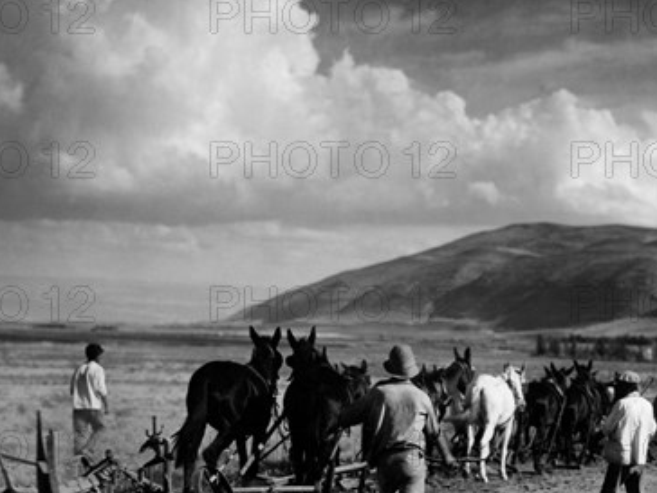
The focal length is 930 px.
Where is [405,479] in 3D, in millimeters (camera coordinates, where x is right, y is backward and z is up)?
(721, -8778, -2176)

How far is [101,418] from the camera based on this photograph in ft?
49.3

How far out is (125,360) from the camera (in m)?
58.9

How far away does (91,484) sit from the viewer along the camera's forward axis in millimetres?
9394

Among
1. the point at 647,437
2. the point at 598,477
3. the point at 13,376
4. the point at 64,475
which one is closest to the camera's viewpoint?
the point at 647,437

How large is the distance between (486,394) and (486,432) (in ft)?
2.09

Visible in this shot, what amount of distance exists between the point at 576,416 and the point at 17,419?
13797 millimetres

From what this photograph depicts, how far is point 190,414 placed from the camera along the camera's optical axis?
10497 millimetres

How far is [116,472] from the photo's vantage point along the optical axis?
9.98 metres

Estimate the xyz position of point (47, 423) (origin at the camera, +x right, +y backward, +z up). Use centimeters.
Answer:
(-672, -2307, -424)

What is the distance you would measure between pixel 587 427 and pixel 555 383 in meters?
1.26

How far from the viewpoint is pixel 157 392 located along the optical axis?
113ft

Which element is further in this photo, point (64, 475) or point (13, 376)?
point (13, 376)

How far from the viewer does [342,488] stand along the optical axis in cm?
1306

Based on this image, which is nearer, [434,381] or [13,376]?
[434,381]

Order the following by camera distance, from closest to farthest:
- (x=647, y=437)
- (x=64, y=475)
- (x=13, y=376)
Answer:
(x=647, y=437) → (x=64, y=475) → (x=13, y=376)

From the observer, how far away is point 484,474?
15430mm

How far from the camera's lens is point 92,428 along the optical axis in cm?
1506

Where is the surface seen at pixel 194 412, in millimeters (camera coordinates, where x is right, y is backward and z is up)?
(-1487, -10573, -1845)

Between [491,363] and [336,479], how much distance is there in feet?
176

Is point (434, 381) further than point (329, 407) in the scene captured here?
Yes

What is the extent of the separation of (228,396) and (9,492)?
2941mm

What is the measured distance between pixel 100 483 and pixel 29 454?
8.14 meters
